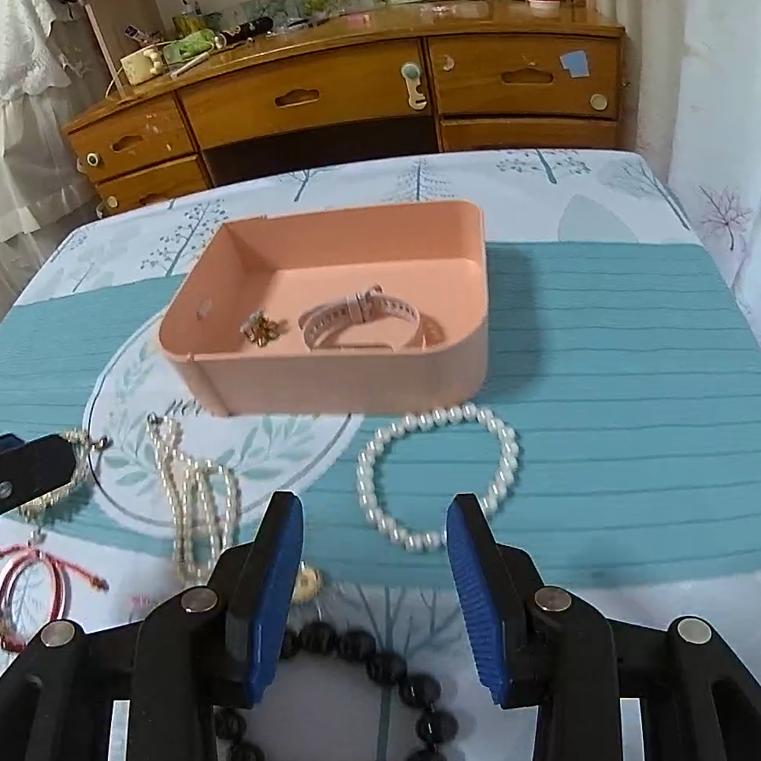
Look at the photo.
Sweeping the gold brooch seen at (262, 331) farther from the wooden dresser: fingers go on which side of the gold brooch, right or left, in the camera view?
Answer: right
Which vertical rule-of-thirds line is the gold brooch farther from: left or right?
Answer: right
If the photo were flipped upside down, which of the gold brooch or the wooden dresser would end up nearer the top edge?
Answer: the gold brooch
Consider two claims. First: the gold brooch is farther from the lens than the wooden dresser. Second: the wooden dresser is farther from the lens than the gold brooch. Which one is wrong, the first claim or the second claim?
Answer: the first claim
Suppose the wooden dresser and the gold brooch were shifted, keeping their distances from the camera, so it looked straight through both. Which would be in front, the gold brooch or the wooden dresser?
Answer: the gold brooch
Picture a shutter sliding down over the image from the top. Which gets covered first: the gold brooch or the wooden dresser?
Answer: the wooden dresser
